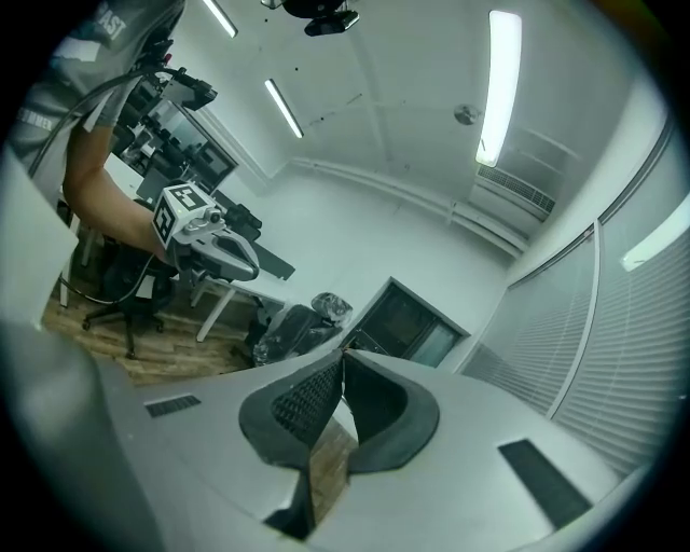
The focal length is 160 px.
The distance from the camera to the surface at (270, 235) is 135in.
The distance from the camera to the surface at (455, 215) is 72in.
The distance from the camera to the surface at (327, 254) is 107in.
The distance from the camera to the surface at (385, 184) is 94in.
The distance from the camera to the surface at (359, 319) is 91in.
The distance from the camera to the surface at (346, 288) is 94in.
